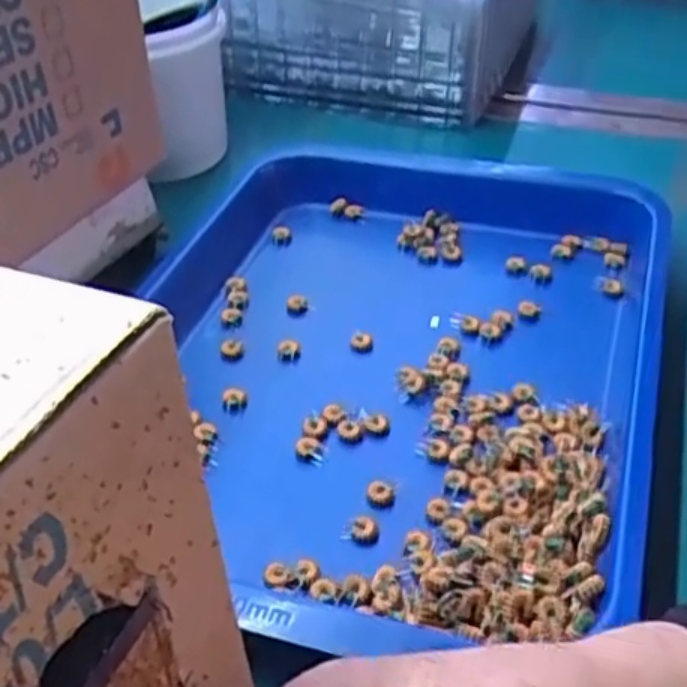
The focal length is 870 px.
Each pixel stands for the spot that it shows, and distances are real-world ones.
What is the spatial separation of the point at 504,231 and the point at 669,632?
386 mm

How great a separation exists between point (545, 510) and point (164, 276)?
0.27 metres

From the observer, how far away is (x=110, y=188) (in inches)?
20.91

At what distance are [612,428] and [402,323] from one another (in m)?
0.15

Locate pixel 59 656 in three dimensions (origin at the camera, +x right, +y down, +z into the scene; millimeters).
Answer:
(-54, 60, 169)

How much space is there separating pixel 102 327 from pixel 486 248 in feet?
1.51

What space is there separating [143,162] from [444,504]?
0.29 meters

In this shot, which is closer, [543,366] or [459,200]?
[543,366]

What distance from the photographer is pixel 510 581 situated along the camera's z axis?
366 millimetres

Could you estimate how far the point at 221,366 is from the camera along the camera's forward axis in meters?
0.51

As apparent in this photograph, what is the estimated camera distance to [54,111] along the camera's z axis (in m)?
0.47

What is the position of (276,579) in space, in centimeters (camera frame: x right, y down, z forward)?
(-3.0, 10.6, 39.3)

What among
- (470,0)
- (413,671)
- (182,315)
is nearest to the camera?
(413,671)

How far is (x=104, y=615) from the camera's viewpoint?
0.18m

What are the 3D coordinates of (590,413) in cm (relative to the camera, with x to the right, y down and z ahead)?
(12.9, 3.7, 45.4)

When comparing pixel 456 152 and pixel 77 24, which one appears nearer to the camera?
pixel 77 24

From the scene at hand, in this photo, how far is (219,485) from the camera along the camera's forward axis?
45.9cm

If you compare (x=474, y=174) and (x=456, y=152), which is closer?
(x=474, y=174)

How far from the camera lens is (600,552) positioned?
36.9 centimetres

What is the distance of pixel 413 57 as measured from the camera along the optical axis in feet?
2.33

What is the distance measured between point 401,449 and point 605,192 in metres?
0.25

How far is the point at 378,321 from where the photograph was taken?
0.54 metres

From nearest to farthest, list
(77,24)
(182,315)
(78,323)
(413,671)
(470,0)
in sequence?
(78,323) → (413,671) → (77,24) → (182,315) → (470,0)
